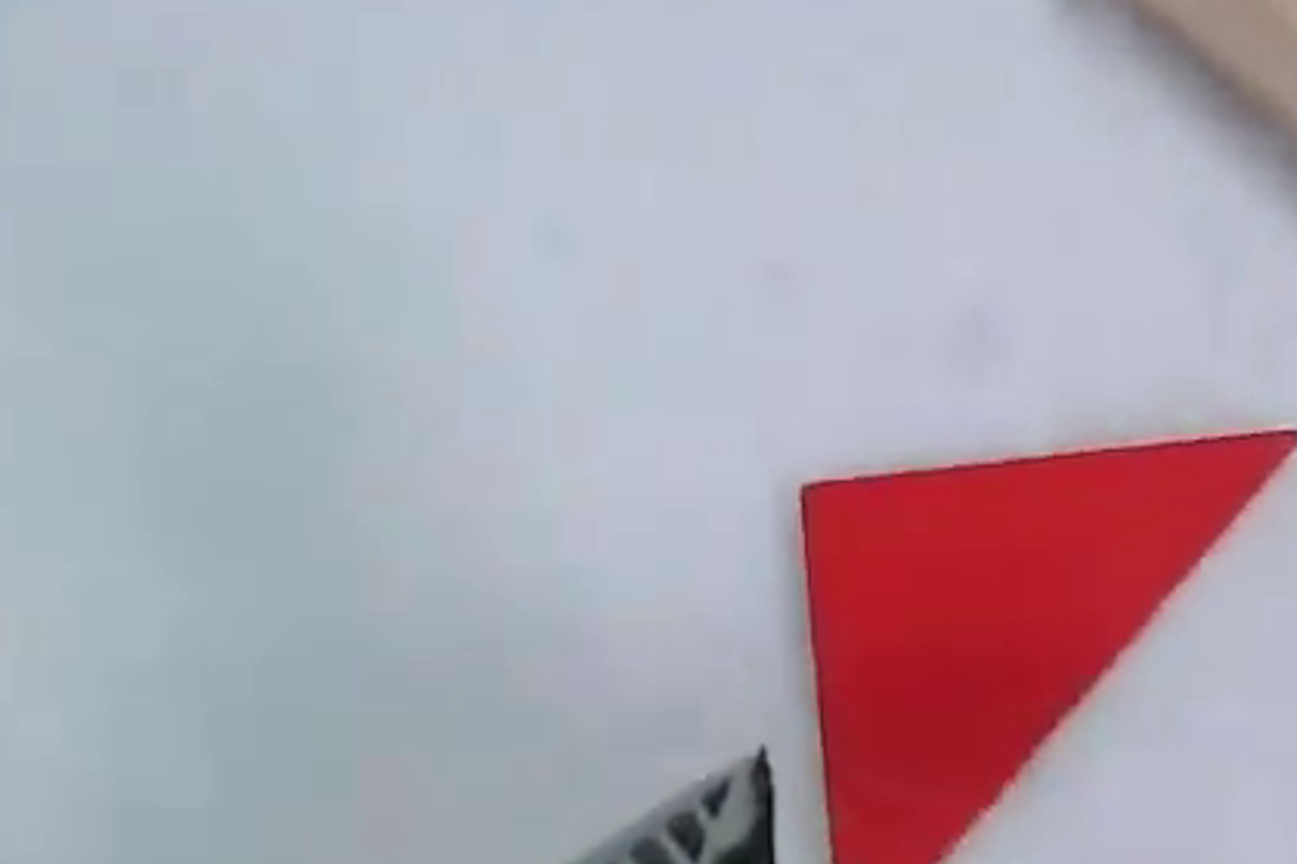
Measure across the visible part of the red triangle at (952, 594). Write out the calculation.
Physical span ≈ 4.7 cm
Opposite edges: (820, 481), (1079, 702)
Span in pixels = sqrt((1079 - 820)^2 + (702 - 481)^2) = 340 px
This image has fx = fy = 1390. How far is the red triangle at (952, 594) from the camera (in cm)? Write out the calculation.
Distance = focal length * physical span / span in pixels = 1390 * 4.7 / 340 = 19.2 cm
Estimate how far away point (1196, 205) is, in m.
0.18
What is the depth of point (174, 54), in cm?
22.1
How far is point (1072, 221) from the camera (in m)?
0.19
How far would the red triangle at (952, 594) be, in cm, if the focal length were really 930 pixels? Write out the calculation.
Distance = focal length * physical span / span in pixels = 930 * 4.7 / 340 = 12.9 cm
